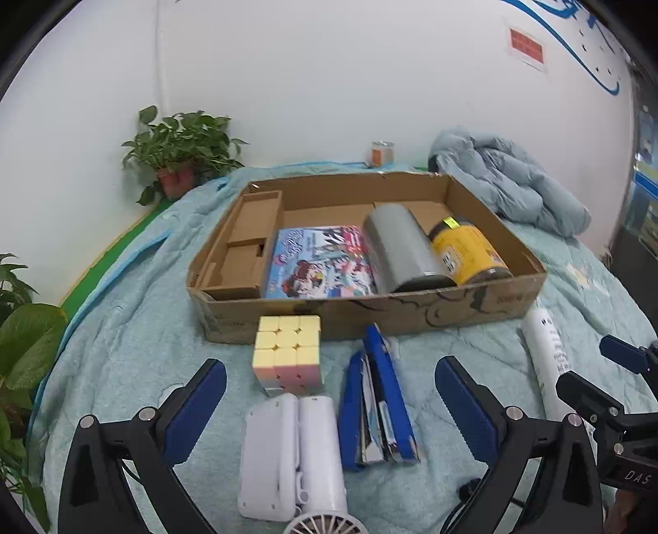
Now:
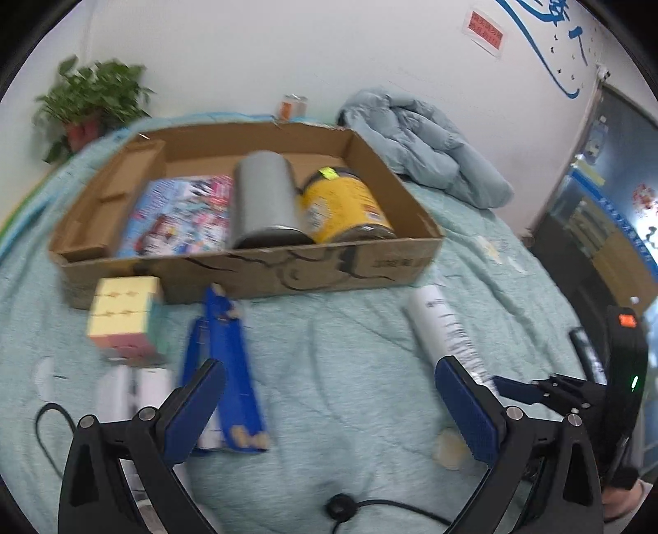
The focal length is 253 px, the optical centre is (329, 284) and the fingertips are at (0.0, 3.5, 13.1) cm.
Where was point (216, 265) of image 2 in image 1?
[376, 306]
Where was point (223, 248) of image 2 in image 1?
[371, 291]
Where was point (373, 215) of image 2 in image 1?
[495, 259]
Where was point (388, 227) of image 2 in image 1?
[506, 268]
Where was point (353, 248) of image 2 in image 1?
[483, 288]
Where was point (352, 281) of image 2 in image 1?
[479, 317]
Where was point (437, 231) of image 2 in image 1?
[541, 267]
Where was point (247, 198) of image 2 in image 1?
[387, 247]
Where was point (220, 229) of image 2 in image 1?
[364, 274]
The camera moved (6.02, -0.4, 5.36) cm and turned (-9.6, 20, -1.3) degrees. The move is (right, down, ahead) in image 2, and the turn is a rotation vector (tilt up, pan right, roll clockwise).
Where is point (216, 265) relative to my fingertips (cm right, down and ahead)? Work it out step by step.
Same point in image 1: (376, 306)
Lens distortion: too large to triangulate
Estimated depth ≈ 21.6 cm
Right of the camera ≈ -10.4 cm
Down from the camera ≈ -1.8 cm
From the fingertips = (right, down, depth) - fingertips = (-10.4, -1.8, 21.6) - (0.0, 3.5, 13.1) = (-10.4, -5.3, 8.5) cm
If I closed now, would that point be between the fingertips? no
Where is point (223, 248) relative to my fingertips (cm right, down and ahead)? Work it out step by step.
Same point in image 1: (371, 291)
Lens distortion: too large to triangulate
Estimated depth ≈ 25.9 cm
Right of the camera ≈ -11.6 cm
Down from the camera ≈ -4.0 cm
From the fingertips = (right, down, depth) - fingertips = (-11.6, -4.0, 25.9) - (0.0, 3.5, 13.1) = (-11.6, -7.5, 12.8) cm
If I closed now, would that point be between the fingertips? no
